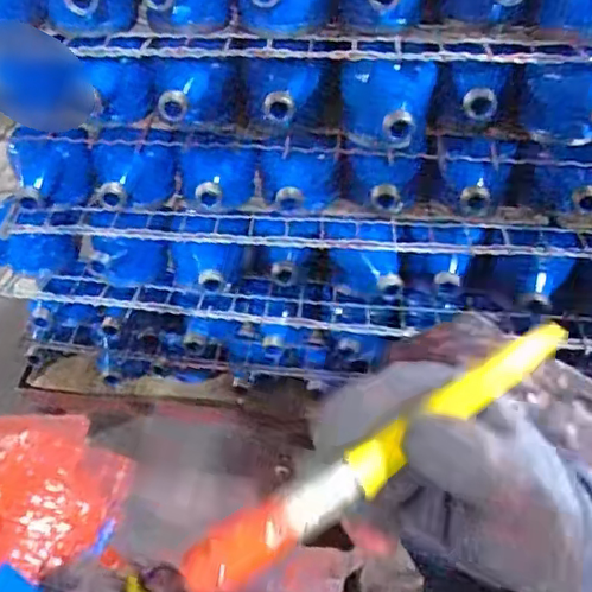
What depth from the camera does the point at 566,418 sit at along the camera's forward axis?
46.1 cm

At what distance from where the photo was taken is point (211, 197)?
0.642 m

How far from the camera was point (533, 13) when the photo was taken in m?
0.562

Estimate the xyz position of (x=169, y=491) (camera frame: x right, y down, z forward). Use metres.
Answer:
(-0.169, 0.258, 0.933)

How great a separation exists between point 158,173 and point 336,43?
22.7 cm

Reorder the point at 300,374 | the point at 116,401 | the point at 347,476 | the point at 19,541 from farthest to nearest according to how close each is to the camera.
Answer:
1. the point at 116,401
2. the point at 300,374
3. the point at 19,541
4. the point at 347,476

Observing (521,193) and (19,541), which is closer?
(19,541)

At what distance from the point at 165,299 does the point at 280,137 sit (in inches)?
9.24

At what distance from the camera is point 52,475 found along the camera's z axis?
0.548m

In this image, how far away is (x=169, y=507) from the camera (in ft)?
3.075

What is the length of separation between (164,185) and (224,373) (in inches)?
10.22

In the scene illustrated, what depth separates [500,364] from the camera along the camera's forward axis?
283 mm

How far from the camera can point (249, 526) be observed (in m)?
0.240

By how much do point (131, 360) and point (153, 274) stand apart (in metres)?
0.123

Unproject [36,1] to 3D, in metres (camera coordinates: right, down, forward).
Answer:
(-0.219, -0.248, 0.553)

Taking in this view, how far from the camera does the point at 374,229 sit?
70.3 centimetres

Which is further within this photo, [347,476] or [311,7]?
[311,7]

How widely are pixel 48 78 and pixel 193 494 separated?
574 millimetres

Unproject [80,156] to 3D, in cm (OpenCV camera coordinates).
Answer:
(-21.5, -13.9, 66.8)

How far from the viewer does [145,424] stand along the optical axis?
0.904 metres

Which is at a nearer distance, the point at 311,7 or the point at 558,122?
the point at 311,7

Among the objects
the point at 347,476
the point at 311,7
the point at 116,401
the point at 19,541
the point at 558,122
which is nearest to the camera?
the point at 347,476

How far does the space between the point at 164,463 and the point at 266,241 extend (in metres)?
0.398
